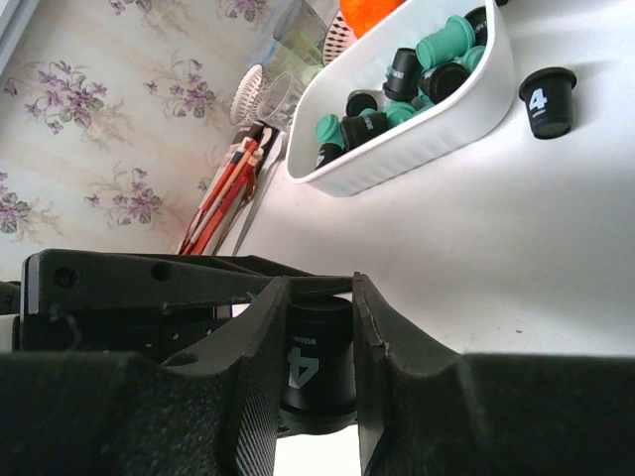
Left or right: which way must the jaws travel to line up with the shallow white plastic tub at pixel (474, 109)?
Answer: Right.
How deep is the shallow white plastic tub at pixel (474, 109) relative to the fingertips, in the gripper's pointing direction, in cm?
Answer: 18 cm.
